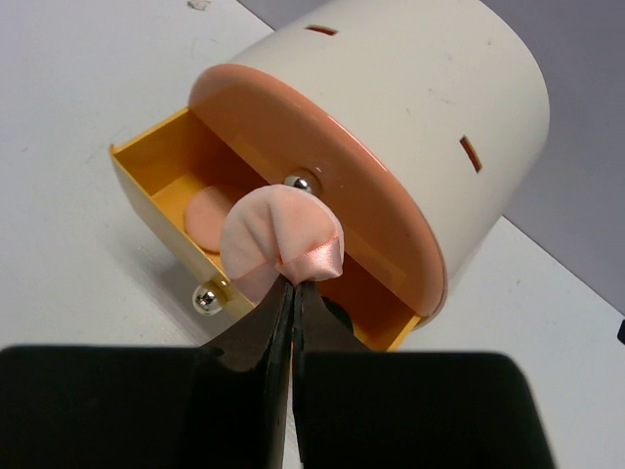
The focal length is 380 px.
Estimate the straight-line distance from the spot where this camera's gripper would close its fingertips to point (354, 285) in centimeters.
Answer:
17.2

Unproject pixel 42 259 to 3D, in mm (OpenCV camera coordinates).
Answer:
(-264, 19, 369)

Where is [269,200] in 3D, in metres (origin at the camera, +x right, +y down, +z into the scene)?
(-0.016, -0.014, 0.138)

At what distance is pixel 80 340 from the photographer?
1.151ft

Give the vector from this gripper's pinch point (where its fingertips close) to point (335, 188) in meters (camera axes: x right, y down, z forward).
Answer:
(0.019, -0.045, 0.061)

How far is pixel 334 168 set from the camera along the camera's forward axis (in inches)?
7.89

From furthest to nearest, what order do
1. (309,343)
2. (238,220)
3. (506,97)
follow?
(506,97), (238,220), (309,343)

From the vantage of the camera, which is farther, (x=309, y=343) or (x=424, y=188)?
(x=424, y=188)

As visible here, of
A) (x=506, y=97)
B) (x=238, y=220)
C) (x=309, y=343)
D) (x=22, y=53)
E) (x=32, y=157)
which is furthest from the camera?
(x=22, y=53)

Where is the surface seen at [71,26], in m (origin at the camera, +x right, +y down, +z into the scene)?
(-0.306, -0.271, 0.480)

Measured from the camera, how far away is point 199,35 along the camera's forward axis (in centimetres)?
51.7

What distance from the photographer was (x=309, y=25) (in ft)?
0.791

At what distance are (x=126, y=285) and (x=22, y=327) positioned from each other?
9.3 cm

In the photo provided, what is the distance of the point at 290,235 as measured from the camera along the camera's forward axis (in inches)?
5.40

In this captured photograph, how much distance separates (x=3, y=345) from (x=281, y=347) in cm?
37.8

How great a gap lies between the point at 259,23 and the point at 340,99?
440 mm

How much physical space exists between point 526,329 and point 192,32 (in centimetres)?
57.7

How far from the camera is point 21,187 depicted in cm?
39.1

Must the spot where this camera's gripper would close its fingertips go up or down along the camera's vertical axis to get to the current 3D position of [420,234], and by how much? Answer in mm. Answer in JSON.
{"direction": "up", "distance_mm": 20}

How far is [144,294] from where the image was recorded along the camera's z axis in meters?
0.378

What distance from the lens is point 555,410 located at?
424mm

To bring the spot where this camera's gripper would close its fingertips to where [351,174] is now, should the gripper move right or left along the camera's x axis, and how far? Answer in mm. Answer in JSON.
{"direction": "right", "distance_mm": 26}

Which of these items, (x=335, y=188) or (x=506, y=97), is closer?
(x=335, y=188)

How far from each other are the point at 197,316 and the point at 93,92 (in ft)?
0.982

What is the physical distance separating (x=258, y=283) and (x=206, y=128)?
193 millimetres

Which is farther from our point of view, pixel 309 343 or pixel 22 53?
pixel 22 53

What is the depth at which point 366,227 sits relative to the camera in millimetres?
215
